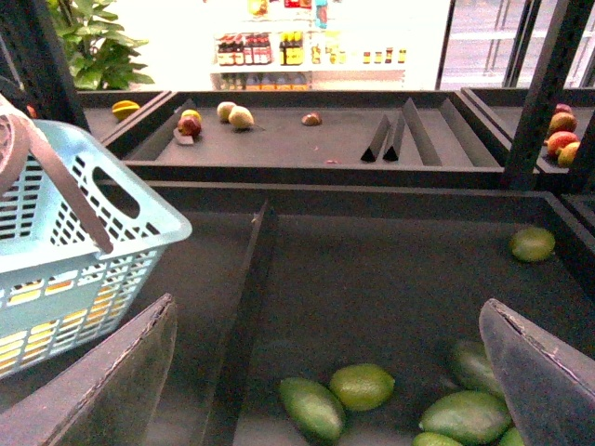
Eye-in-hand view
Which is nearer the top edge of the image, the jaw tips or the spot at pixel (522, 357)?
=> The jaw tips are nearer the top of the image than the spot at pixel (522, 357).
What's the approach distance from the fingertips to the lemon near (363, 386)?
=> I'd say 23.1cm.
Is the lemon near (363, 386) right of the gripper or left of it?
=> I'm going with right.
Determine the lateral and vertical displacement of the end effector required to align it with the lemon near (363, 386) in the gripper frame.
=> Move the gripper 7.4cm to the right and 34.1cm down.
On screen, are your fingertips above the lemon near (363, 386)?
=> Yes.
